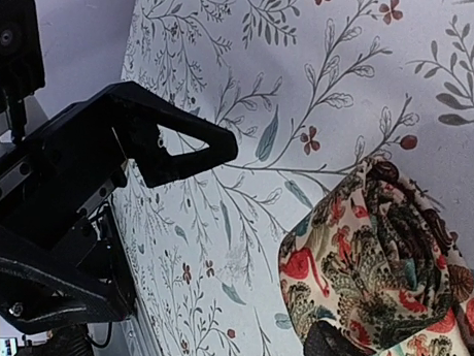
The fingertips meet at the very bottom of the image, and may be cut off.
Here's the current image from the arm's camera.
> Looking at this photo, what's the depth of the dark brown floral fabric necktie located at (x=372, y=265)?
It's roughly 0.085 m from the lens.
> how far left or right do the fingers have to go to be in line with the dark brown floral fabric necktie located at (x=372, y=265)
0.049 m right, more or less.
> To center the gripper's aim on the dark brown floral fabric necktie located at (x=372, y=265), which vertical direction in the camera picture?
Up.
